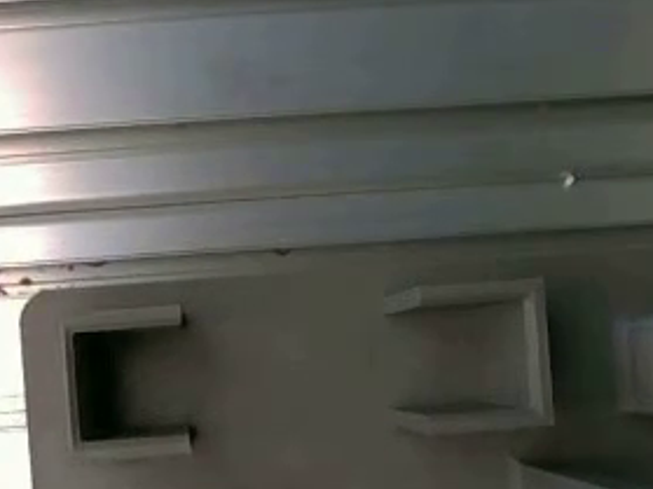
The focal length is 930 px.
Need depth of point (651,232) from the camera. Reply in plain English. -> The distance from the camera to point (651,232) comes out to 30.3 centimeters.
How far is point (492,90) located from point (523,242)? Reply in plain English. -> Point (523,242) lies at a distance from point (492,90) of about 4.7 centimeters.
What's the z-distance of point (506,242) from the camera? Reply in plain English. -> From where the picture was taken, point (506,242) is about 29.5 centimeters away.
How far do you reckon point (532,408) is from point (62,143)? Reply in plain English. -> Measured in 3D, the distance from point (532,408) to point (62,143) is 15.5 centimeters.
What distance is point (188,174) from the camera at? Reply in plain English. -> The distance from the camera to point (188,174) is 28.3 centimeters.
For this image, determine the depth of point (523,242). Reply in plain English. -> From where the picture was taken, point (523,242) is about 29.6 centimeters away.
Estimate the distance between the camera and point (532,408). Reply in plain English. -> From the viewpoint of this photo, point (532,408) is 24.5 centimeters away.
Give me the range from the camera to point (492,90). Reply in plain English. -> Looking through the camera, point (492,90) is about 29.9 centimeters away.
